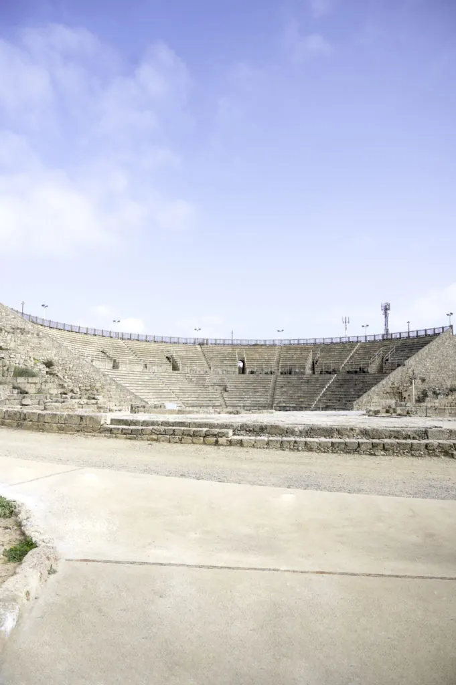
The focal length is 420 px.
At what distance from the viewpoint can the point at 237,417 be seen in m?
20.3

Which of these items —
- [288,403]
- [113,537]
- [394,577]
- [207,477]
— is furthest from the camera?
[288,403]

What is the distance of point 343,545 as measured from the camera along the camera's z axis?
357cm

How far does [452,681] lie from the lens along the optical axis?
1973 mm

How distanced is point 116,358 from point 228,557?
1587 inches

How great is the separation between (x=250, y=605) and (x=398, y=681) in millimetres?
907

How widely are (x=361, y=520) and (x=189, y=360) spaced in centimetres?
4314

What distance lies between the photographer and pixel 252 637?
229 cm

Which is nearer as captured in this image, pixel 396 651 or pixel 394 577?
pixel 396 651

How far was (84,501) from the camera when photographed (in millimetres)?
4902

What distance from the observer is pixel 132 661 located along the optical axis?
211 cm

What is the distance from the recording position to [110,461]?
8367 mm

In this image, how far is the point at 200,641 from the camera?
226 centimetres

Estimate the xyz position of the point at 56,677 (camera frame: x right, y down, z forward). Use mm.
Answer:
(-824, 1615, 2018)

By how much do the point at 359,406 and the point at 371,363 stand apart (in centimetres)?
1101

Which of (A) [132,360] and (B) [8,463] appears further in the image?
(A) [132,360]

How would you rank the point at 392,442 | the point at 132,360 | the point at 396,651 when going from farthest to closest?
the point at 132,360
the point at 392,442
the point at 396,651

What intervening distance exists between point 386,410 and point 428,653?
24.9m

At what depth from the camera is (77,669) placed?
6.78 ft

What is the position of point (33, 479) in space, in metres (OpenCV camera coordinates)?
(-2.84, 2.00, 6.12)

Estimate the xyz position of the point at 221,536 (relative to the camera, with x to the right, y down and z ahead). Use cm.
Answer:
(-5, 174, 376)

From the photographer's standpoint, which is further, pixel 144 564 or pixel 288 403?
pixel 288 403

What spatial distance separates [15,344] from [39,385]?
22.9ft
